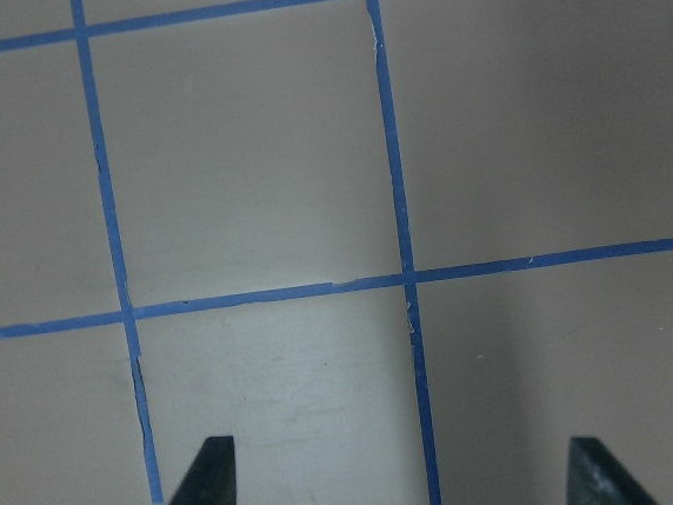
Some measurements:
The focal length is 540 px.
distance camera pixel column 65, row 443
1. 12 inches
2. 19 inches
-> 2
Tell me the distance between the camera and pixel column 141, row 203.
1. 9 inches
2. 18 inches
-> 2
Looking at this photo, what's the depth of pixel column 339, row 312?
1. 18 inches
2. 39 inches
-> 1
What's the depth of pixel column 219, row 341 in this frame?
1. 9 inches
2. 18 inches
3. 5 inches
4. 2 inches
-> 2
Pixel column 141, row 203 to pixel column 339, row 312, how far?
1. 13 inches
2. 7 inches
-> 2
What is the distance between the camera and pixel column 235, row 324?
1. 18 inches
2. 28 inches
3. 42 inches
4. 12 inches
-> 1
How far apart, point to point, are pixel column 491, row 380 and pixel column 194, row 404?
1. 7 inches
2. 10 inches
-> 2
